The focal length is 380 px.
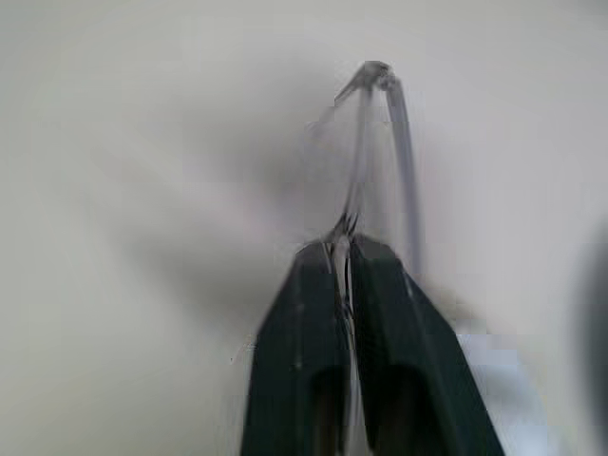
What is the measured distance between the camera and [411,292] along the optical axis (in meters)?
0.069

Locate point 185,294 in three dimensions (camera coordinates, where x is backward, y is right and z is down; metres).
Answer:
(-0.124, -0.038, 0.022)

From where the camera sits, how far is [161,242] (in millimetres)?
132

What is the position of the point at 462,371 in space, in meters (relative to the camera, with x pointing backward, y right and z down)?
(-0.059, 0.026, 0.023)

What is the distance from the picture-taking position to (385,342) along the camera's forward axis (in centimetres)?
6.1

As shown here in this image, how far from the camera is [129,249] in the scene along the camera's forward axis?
12.9 cm

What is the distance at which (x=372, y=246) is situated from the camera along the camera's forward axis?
0.081 m

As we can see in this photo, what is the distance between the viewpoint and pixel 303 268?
2.99 inches

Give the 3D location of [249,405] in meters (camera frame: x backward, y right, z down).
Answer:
(-0.058, -0.008, 0.028)

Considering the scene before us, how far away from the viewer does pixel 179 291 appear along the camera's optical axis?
12.5cm

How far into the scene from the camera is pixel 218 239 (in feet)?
0.447

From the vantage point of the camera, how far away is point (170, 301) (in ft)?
0.402
